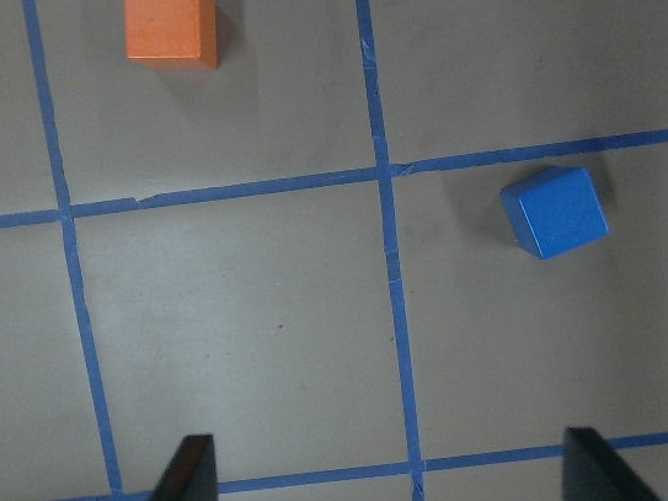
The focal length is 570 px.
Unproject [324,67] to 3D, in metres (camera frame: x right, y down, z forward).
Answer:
(-0.007, -0.135, 0.419)

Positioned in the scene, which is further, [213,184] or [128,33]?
[213,184]

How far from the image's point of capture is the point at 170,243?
1.452ft

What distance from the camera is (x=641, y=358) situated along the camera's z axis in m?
0.448

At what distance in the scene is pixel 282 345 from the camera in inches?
17.85

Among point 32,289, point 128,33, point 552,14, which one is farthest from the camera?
point 32,289

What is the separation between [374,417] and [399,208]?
0.169m

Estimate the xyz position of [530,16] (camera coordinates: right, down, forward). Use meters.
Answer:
(0.143, -0.170, 0.410)

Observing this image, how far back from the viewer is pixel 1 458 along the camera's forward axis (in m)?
0.474

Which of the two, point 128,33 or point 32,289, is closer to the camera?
point 128,33

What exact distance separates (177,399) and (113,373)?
0.179ft

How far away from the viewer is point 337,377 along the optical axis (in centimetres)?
45.6

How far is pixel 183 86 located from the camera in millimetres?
424

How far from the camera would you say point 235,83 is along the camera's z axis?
0.422 metres

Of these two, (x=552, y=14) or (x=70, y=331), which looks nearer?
(x=552, y=14)

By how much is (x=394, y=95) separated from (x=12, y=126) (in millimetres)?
287

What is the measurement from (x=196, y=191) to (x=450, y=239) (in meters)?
0.198

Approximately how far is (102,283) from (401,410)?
25.5 cm

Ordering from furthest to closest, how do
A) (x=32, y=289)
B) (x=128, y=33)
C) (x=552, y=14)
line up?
1. (x=32, y=289)
2. (x=552, y=14)
3. (x=128, y=33)

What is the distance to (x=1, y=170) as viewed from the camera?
0.437 m

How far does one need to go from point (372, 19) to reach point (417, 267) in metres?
0.188

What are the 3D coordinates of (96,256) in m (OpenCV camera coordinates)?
(-0.183, 0.005, 0.446)

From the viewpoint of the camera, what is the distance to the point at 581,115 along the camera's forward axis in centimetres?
41.9
